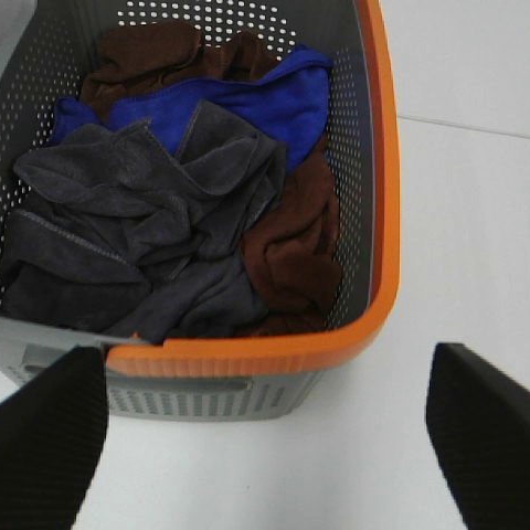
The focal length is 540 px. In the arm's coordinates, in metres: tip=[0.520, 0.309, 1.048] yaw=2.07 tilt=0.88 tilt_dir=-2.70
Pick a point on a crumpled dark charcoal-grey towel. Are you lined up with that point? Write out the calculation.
Crumpled dark charcoal-grey towel: at (141, 226)
Going straight down, the gripper lands at: (221, 502)
Offset right in the picture: about -0.069 m
Offset up in the picture: about 0.173 m
Picture right, in the arm's axes = (cos(yaw), sin(yaw)) = (cos(2.07), sin(2.07)) = (-0.479, 0.878)
Picture up, in the arm's axes = (-sin(yaw), cos(yaw)) = (-0.878, -0.479)
Move = offset right * picture right + offset up * picture up = -0.069 * (-0.479, 0.878) + 0.173 * (-0.878, -0.479) = (-0.119, -0.143) m
Goal = tip + move = (0.520, 0.309) + (-0.119, -0.143) = (0.401, 0.166) m
Distance to move = sqrt((-0.119)^2 + (-0.143)^2) = 0.186 m
Lined up (within 0.02 m)? 0.186 >= 0.02, so no
